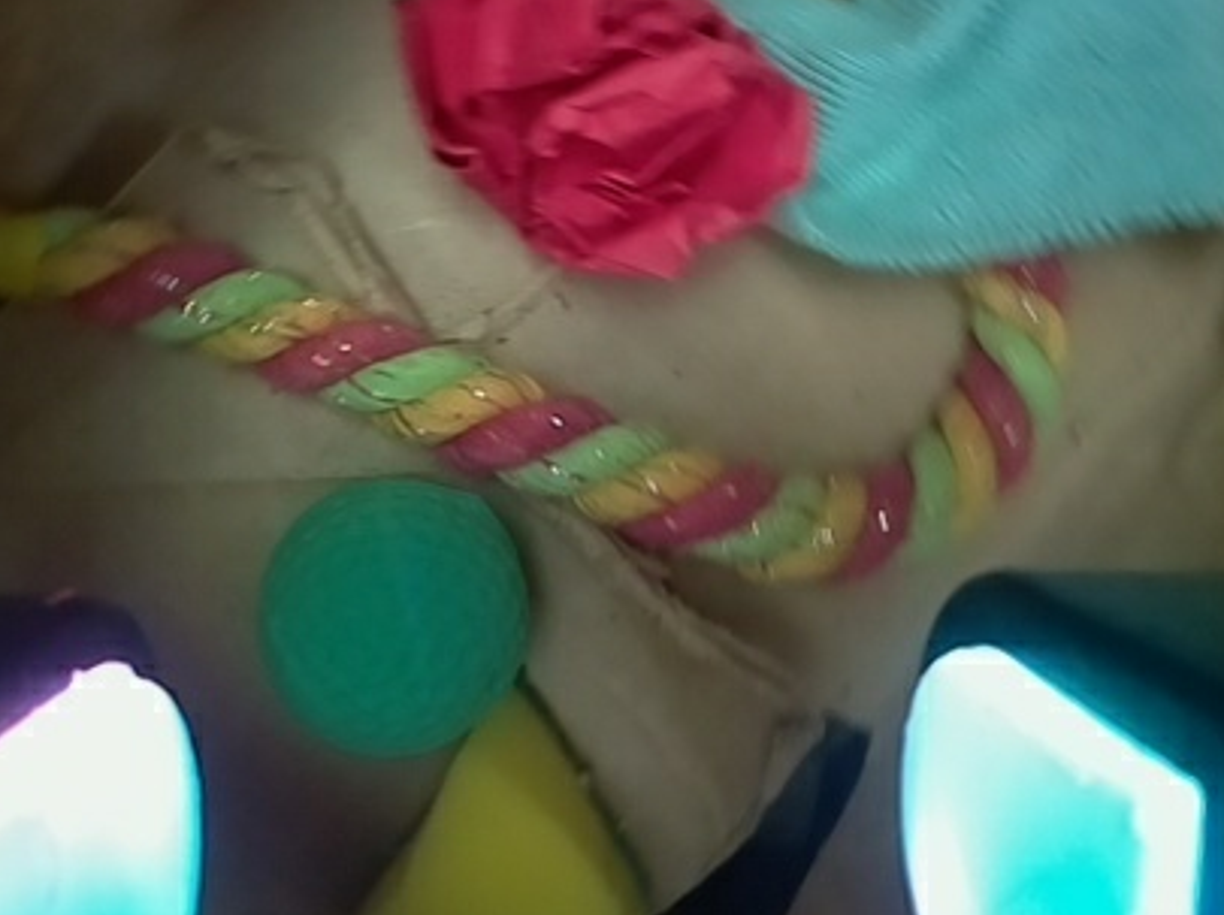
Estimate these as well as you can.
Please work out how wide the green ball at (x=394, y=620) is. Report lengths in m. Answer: That'd be about 0.042 m.
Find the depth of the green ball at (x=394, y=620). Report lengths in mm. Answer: Estimated at 153 mm.
